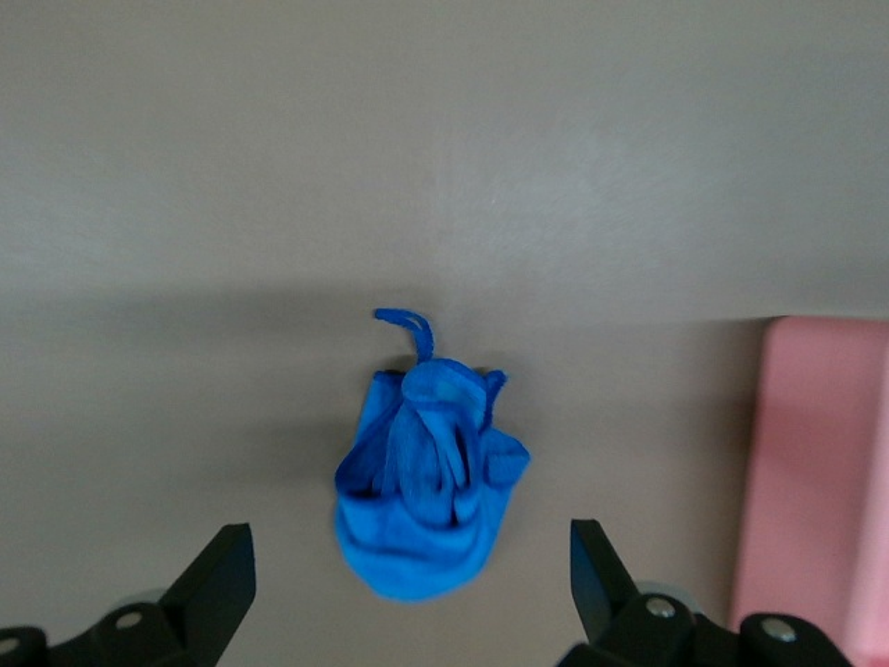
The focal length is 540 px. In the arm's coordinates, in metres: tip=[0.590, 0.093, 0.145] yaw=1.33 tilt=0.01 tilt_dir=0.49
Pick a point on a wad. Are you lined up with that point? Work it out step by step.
Wad: pixel (422, 488)
Where the gripper would land: (421, 434)
Offset right in the image: about 0.001 m
Offset up in the image: about -0.028 m
Image right, in the arm's axes = (cos(yaw), sin(yaw)) = (cos(1.33), sin(1.33)) = (0.238, 0.971)
Image up, in the arm's axes = (-sin(yaw), cos(yaw)) = (-0.971, 0.238)
Move = offset right * image right + offset up * image up = 0.001 * (0.238, 0.971) + (-0.028) * (-0.971, 0.238) = (0.027, -0.006) m
Target = tip + move = (0.590, 0.093) + (0.027, -0.006) = (0.617, 0.087) m
Distance to move = sqrt(0.027^2 + (-0.006)^2) = 0.028 m
Lined up (within 0.02 m)? 0.028 >= 0.02, so no
